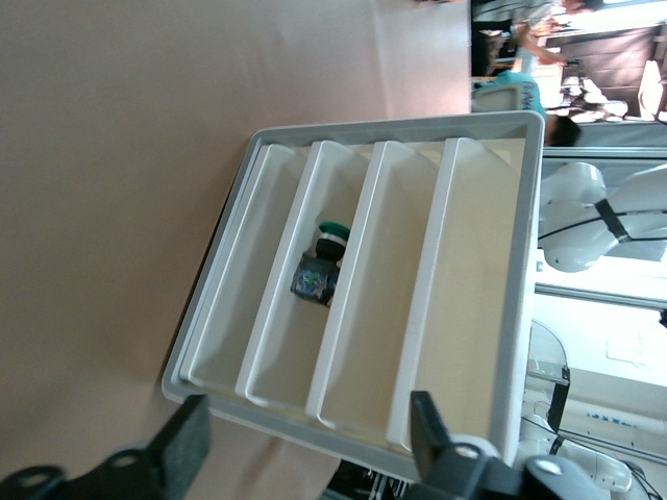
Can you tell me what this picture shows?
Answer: A gripper's dark fingers reach toward a pale divided tray holding a small dark object with a green top, with white robot arms and people in the background.
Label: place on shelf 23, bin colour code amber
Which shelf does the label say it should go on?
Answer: Shelf 23
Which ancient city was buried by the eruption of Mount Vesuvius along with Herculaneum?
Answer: Pompeii was buried along with Herculaneum in AD 79.
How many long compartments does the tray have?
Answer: The tray has four long compartments.
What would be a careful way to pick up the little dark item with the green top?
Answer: Grip it gently by its sides and lift it straight up so it clears the raised walls around it.
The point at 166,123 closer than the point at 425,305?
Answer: No.
